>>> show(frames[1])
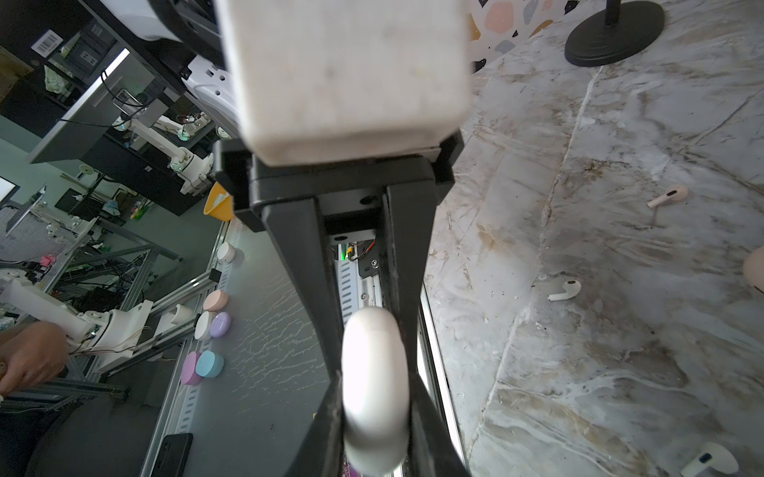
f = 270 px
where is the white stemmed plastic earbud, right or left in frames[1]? right
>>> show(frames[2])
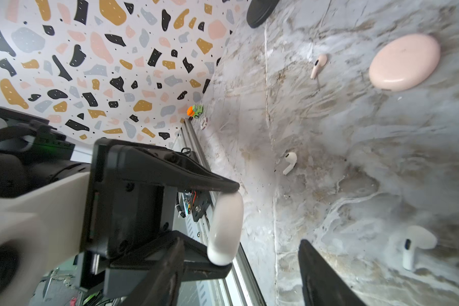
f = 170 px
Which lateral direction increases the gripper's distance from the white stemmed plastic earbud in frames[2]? left
